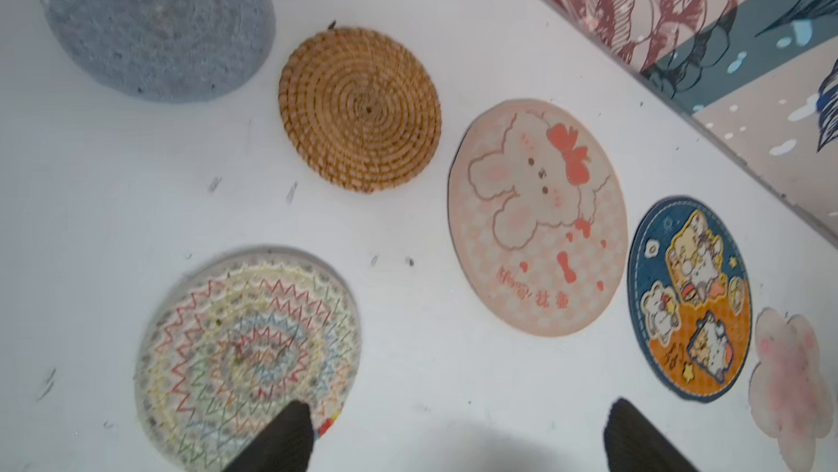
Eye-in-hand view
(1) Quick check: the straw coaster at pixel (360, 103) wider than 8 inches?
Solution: No.
